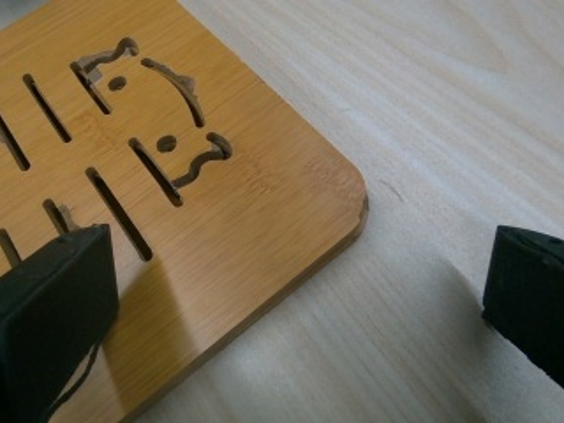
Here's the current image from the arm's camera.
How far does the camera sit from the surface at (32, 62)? 0.127 metres
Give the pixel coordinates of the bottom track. no bottom track in view
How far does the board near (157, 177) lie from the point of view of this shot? 0.110 metres
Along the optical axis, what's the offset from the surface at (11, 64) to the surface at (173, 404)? -0.033 metres
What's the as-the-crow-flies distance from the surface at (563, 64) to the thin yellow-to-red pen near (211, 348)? thin yellow-to-red pen not found
